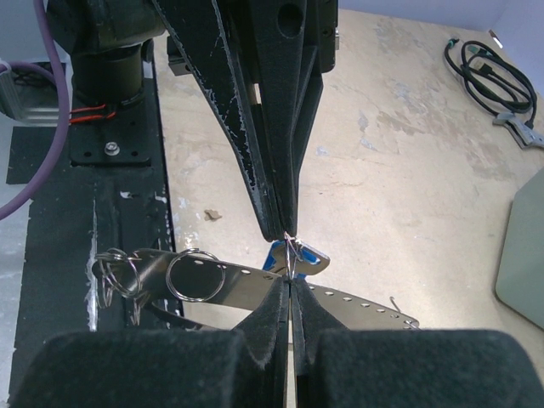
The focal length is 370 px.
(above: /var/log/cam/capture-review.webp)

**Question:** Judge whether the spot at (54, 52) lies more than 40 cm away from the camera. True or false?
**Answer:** False.

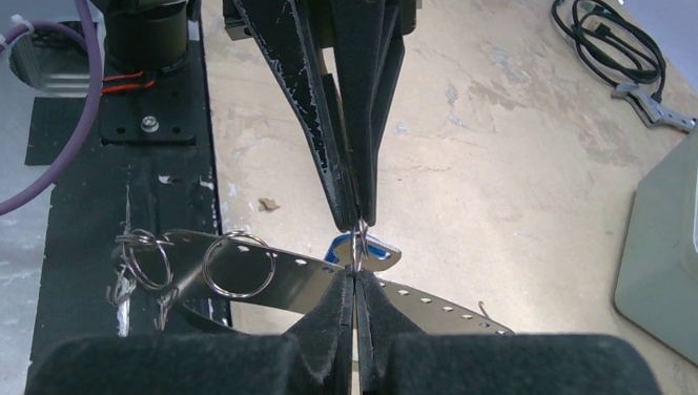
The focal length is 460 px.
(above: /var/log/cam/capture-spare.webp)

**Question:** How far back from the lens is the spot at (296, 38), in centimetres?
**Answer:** 12.9

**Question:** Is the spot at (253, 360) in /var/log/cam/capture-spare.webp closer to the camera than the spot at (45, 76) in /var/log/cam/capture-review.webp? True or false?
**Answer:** True.

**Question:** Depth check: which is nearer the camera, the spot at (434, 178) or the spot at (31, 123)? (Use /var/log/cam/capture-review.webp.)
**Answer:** spot at (31, 123)

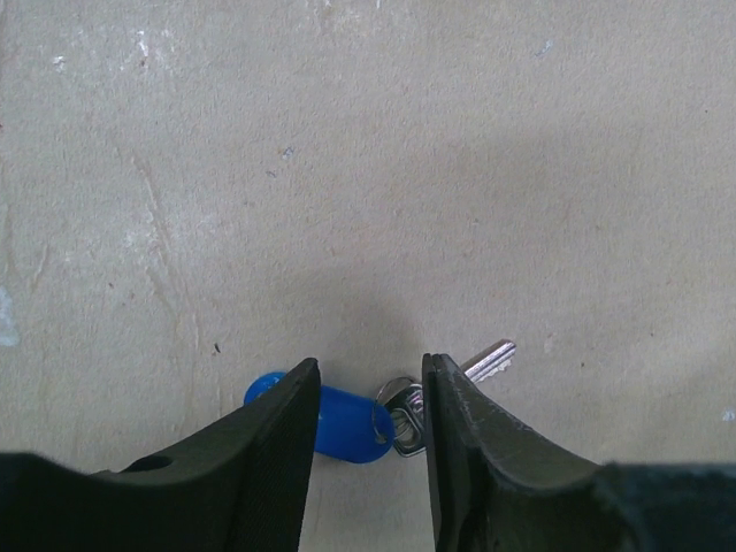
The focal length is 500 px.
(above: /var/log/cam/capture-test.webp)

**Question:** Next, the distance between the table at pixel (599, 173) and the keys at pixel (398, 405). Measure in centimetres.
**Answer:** 10.4

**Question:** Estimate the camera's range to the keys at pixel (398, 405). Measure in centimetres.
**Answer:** 16.1

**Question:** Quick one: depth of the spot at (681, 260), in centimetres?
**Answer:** 17.0

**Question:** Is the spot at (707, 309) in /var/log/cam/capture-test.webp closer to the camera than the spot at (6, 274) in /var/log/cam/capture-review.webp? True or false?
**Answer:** True.

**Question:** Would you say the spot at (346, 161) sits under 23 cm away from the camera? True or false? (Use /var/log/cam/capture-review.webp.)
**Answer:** False.

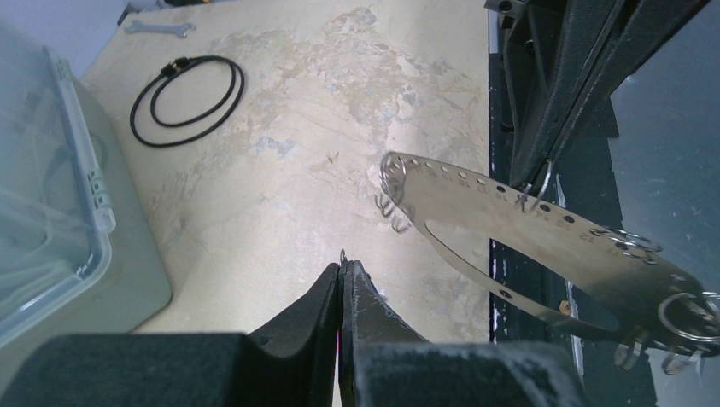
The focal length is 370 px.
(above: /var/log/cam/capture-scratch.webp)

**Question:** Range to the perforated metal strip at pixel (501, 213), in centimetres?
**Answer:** 15.8

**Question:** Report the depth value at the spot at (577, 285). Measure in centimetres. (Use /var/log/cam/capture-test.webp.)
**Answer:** 16.7

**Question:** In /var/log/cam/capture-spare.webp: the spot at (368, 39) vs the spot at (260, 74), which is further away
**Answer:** spot at (260, 74)

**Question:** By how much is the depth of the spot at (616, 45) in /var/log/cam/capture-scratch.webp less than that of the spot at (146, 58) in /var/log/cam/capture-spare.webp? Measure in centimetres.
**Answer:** 25.6

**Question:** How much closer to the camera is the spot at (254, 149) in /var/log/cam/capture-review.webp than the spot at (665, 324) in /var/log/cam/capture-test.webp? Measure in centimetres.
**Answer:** 3.9

